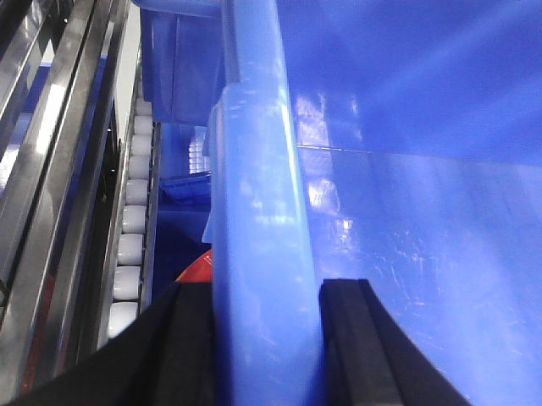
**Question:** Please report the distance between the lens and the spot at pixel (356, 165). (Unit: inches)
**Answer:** It's about 13.3 in away.

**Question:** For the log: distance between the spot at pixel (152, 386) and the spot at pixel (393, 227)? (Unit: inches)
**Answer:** Looks like 10.6 in.

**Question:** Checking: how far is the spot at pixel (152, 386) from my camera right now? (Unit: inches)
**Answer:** Roughly 2.8 in from the viewpoint.

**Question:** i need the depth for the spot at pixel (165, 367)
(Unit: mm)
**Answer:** The camera is 76 mm from the spot at pixel (165, 367).

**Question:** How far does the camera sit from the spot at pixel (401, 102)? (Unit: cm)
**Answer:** Roughly 29.5 cm.

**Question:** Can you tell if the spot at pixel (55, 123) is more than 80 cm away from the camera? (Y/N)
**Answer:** N.

